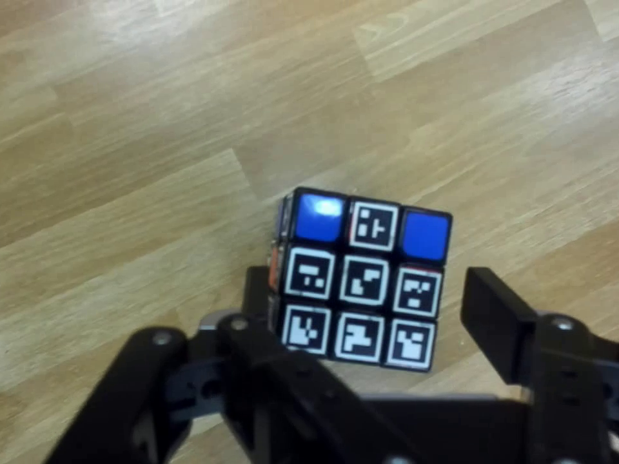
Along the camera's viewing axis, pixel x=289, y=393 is 88 mm out.
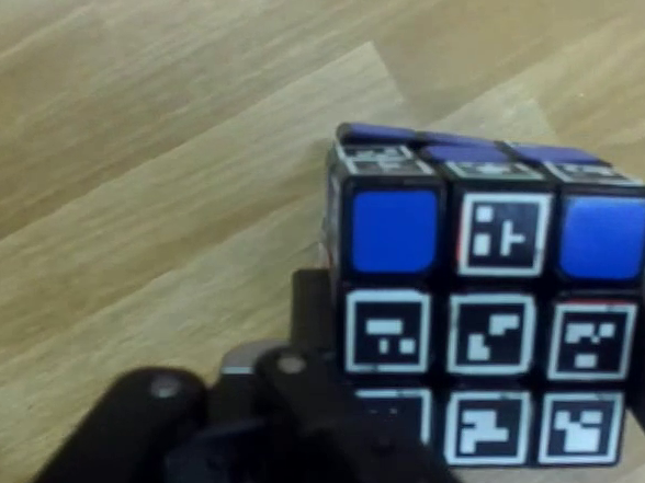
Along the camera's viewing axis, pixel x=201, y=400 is 118 mm out.
